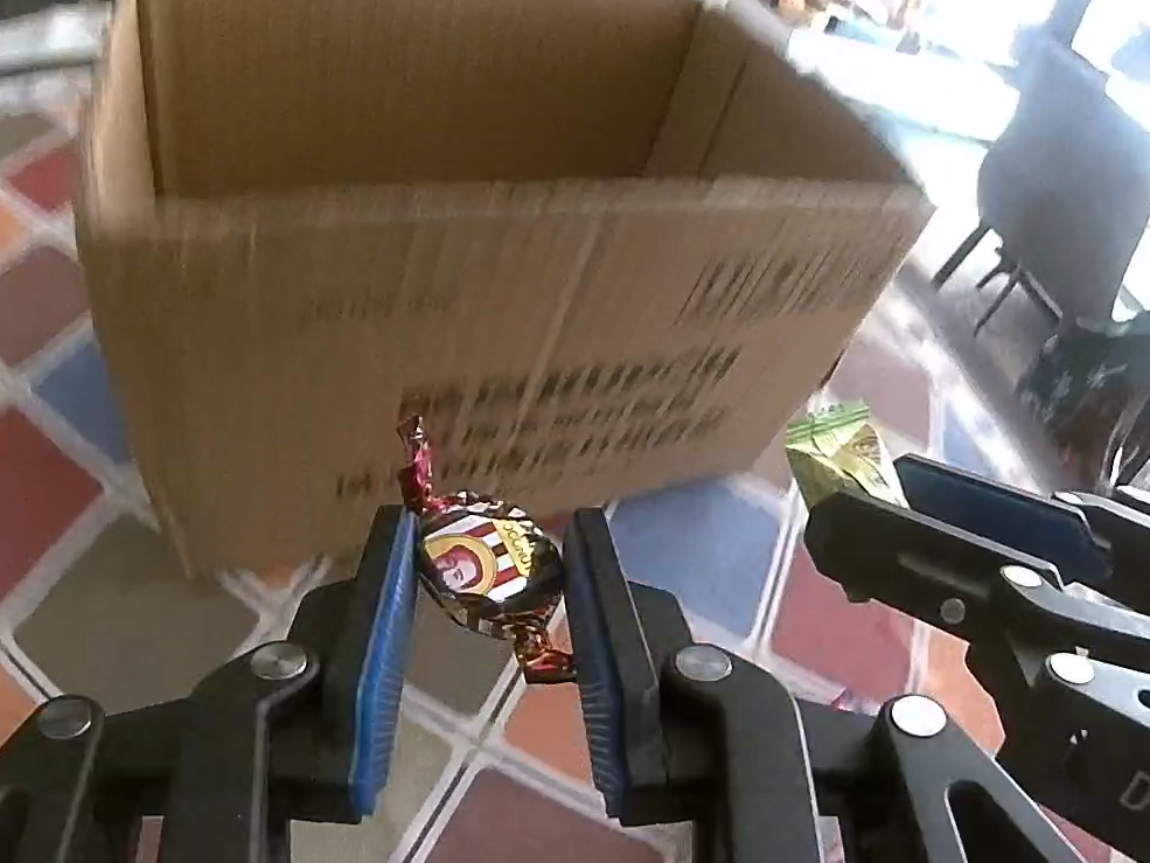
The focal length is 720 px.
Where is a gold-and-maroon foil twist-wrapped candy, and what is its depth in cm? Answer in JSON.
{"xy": [487, 562], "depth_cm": 11.7}
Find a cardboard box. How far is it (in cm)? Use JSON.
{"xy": [552, 214], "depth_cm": 14.2}
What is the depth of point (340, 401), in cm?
16.7
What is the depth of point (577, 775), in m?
0.199
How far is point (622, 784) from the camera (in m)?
0.067
